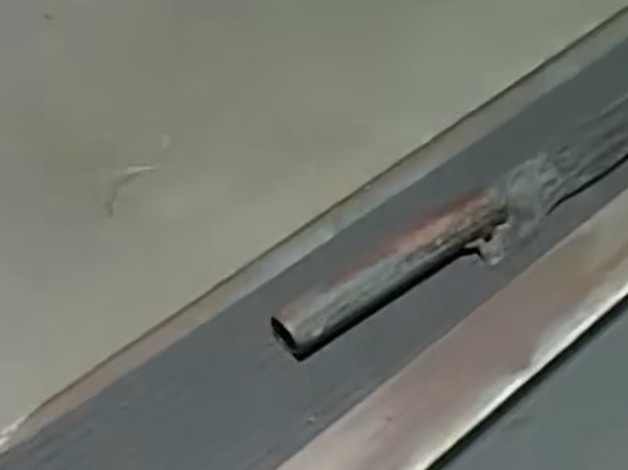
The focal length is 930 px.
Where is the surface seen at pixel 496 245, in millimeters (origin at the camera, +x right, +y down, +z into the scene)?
(83, 5, 419)

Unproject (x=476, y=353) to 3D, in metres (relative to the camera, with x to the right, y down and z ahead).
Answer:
(0.064, 0.047, 0.368)

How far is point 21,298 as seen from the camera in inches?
69.49

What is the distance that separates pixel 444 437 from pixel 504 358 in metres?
0.04

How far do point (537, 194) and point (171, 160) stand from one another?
4.046 feet

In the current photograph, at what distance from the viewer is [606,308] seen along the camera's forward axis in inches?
15.59

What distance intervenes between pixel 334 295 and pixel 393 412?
0.180 ft

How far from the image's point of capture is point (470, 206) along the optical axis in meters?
0.41

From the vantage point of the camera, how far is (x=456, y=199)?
0.42m

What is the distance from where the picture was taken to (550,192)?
0.43m

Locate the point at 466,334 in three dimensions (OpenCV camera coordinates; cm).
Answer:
(6.1, 4.0, 37.4)

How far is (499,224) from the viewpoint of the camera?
418 mm

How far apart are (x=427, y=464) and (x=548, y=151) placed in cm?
16.5

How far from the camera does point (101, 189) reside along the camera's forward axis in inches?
65.49

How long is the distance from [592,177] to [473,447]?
15.3cm

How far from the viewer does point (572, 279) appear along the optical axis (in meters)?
0.40

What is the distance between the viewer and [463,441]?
36.1 centimetres
